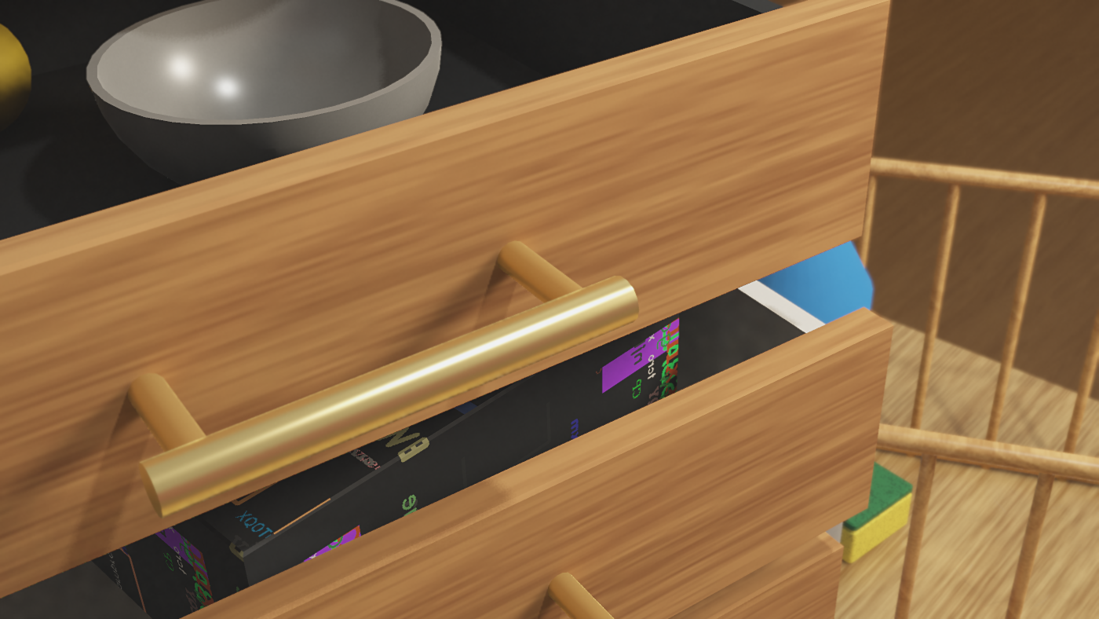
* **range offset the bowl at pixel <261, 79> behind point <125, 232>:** 20 centimetres
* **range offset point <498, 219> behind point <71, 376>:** 4 centimetres
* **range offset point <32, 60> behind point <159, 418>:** 24 centimetres
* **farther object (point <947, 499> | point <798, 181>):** Point <947, 499>
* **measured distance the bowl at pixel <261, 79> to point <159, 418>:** 22 centimetres
